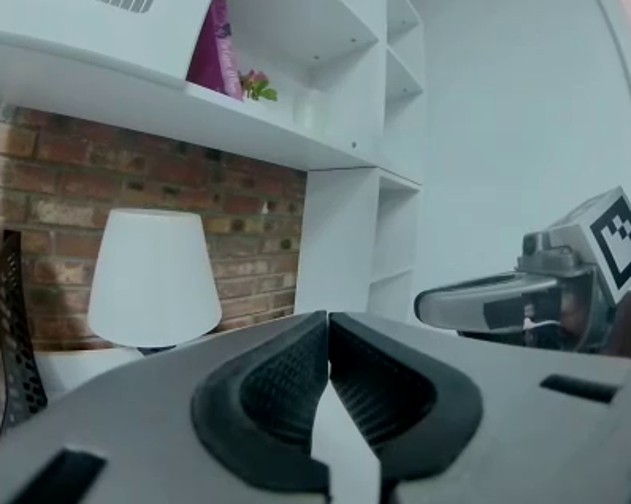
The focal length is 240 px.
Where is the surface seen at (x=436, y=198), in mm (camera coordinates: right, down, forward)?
(429, -175, 772)

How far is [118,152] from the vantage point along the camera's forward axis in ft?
1.209

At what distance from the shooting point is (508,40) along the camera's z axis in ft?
1.619

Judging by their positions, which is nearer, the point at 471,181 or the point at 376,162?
the point at 376,162

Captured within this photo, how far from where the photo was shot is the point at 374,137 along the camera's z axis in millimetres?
466

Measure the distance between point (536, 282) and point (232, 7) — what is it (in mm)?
662

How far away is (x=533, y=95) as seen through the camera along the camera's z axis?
1.639ft

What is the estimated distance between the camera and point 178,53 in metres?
0.165

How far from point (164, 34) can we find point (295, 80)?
0.479 metres

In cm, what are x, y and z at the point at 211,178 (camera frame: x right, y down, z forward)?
(-25.0, -16.8, 52.5)

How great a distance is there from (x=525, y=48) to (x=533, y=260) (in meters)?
0.926

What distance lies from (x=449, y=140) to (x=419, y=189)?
0.262 meters

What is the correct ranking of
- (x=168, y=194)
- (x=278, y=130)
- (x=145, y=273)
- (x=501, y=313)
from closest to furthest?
(x=501, y=313) < (x=145, y=273) < (x=278, y=130) < (x=168, y=194)

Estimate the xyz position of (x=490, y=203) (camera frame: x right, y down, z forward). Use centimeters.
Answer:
(56.6, -13.4, 65.7)

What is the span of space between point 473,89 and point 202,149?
0.907 meters

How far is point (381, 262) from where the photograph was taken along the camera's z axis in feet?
2.542

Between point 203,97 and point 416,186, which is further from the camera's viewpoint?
point 416,186

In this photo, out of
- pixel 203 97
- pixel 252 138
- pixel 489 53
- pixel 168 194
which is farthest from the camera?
pixel 489 53

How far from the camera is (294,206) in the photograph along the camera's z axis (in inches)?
28.62

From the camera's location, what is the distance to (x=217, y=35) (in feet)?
0.834

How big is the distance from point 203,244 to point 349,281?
32.4cm

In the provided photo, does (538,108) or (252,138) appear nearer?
(252,138)

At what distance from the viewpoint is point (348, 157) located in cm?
44.3
